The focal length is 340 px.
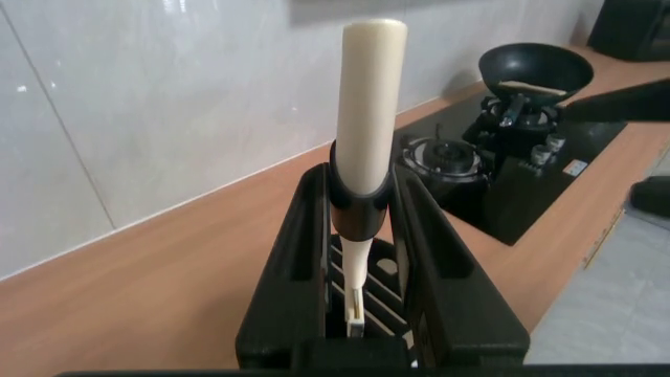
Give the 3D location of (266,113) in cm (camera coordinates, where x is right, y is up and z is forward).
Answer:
(-14.7, 17.8, 75.6)

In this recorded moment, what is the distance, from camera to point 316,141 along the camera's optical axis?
2.977ft

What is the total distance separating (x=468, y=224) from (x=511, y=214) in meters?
0.102

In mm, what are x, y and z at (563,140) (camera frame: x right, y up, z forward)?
(569, 130, 827)

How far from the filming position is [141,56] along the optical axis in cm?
54.3

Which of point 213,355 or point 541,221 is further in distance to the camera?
point 541,221

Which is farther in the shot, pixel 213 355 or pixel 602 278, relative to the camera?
pixel 602 278

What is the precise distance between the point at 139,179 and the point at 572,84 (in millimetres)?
1073

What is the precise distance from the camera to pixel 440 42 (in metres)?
1.061

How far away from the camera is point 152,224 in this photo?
2.114 feet

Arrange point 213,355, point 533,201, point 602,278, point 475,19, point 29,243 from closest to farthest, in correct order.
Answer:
point 213,355, point 29,243, point 533,201, point 475,19, point 602,278

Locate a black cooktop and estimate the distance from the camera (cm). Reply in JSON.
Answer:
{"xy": [520, 199], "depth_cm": 69.6}

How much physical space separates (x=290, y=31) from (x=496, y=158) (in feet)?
1.842

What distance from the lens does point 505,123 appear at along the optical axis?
0.822 m

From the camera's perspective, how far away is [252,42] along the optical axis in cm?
65.7

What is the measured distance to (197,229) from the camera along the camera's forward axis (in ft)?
2.059

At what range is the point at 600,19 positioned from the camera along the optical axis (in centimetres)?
146.8

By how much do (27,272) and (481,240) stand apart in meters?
0.756
